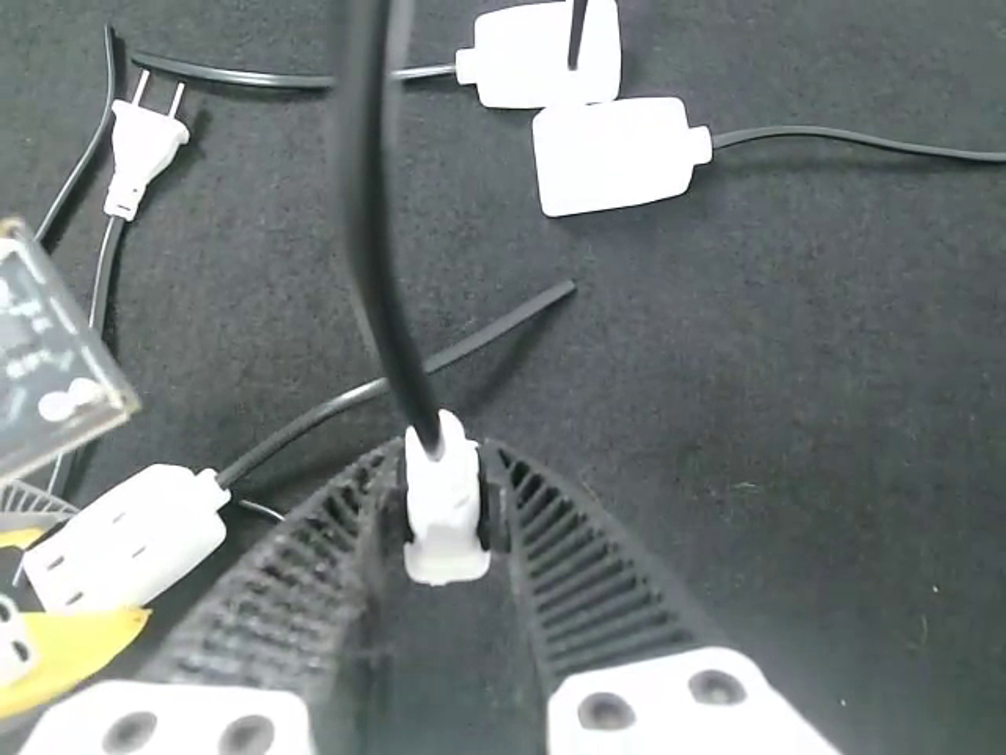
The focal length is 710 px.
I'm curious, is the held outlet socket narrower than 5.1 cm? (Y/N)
Y

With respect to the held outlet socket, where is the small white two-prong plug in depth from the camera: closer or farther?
closer

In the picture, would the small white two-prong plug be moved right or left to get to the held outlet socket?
left

